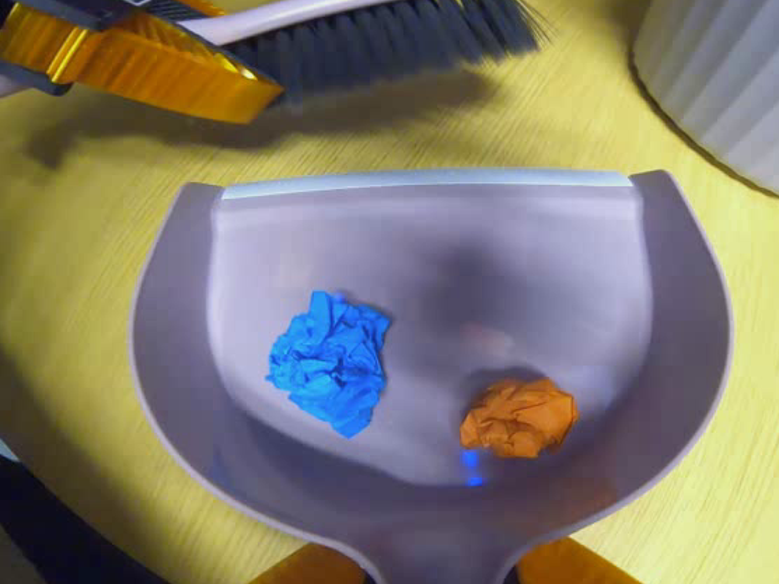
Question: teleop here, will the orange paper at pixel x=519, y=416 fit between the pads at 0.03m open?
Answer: no

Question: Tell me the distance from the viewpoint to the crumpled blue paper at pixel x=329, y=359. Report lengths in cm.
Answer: about 16.5cm

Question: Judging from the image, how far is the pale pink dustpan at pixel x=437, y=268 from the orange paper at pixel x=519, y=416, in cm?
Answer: about 7.2cm

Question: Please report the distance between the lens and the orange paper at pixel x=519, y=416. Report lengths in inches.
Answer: about 6.0in

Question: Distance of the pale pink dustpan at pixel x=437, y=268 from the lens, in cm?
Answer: about 17.5cm

